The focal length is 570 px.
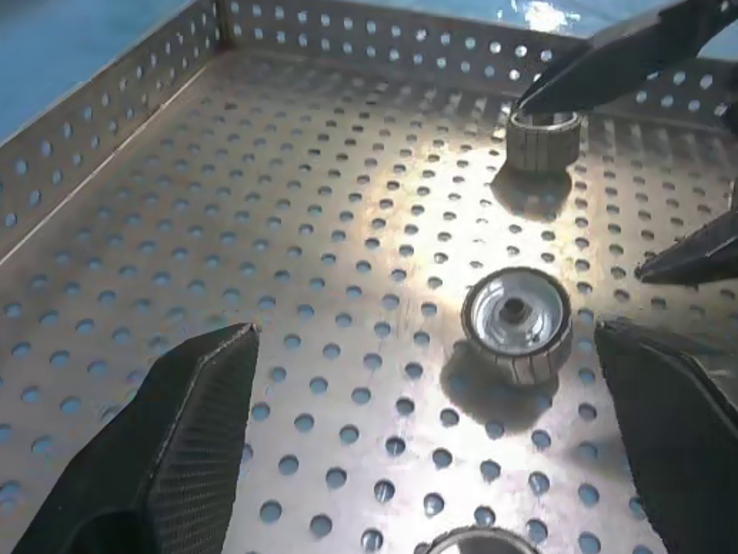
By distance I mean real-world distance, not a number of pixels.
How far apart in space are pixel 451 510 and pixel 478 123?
8.79 inches

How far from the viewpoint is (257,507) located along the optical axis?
16.4 centimetres

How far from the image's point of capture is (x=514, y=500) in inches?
6.62

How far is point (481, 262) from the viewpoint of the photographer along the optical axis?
0.793ft

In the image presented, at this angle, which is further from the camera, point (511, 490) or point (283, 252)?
point (283, 252)

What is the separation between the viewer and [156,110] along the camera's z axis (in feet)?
1.01

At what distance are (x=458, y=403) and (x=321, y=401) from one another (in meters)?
0.05

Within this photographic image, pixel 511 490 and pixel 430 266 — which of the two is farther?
pixel 430 266

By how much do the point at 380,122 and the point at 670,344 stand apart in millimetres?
255

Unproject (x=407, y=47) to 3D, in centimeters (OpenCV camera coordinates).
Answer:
(2.4, -14.0, 34.4)

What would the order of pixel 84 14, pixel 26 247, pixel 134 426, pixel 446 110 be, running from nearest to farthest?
pixel 134 426 → pixel 26 247 → pixel 446 110 → pixel 84 14

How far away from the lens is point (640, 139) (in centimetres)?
31.7

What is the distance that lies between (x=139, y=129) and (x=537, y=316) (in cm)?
22.8

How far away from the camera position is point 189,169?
0.28 metres

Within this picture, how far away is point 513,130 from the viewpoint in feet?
0.92

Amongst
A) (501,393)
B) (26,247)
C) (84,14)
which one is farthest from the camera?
(84,14)

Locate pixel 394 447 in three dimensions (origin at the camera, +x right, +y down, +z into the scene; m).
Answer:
(0.008, 0.055, 0.180)

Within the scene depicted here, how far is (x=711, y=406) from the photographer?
70mm

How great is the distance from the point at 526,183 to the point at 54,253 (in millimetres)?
218

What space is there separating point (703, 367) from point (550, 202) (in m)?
0.21

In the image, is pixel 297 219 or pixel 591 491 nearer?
pixel 591 491

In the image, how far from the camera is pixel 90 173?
0.27 metres

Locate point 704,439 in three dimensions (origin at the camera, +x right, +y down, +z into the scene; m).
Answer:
(0.043, 0.021, 0.071)
